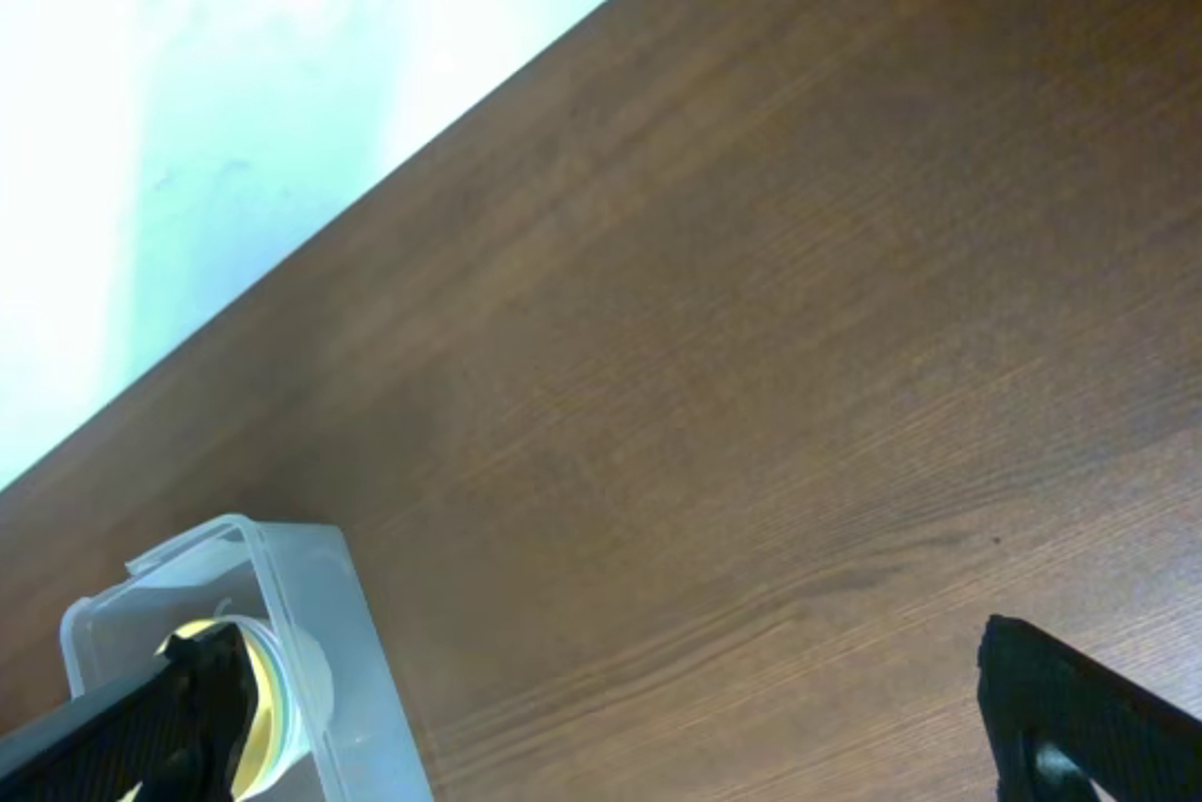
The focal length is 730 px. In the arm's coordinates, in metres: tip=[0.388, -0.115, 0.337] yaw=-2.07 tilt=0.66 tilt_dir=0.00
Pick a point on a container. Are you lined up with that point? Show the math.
Container: pixel (277, 564)
Where the gripper would land if lowered vertically: (812, 538)
Gap right in the picture ≈ -0.313 m
Gap up in the picture ≈ -0.020 m
Picture right, in the arm's axes = (cos(yaw), sin(yaw)) = (cos(-2.07), sin(-2.07)) = (-0.479, -0.878)
Picture up, in the arm's axes = (-sin(yaw), cos(yaw)) = (0.878, -0.479)
Move = gap right × picture right + gap up × picture up = -0.313 × (-0.479, -0.878) + (-0.020) × (0.878, -0.479) = (0.132, 0.284) m
Goal = tip + move = (0.388, -0.115) + (0.132, 0.284) = (0.520, 0.169) m
Distance to move = √(0.132² + 0.284²) = 0.313 m
Lined up (within 0.02 m)? 0.313 ≥ 0.02, so no
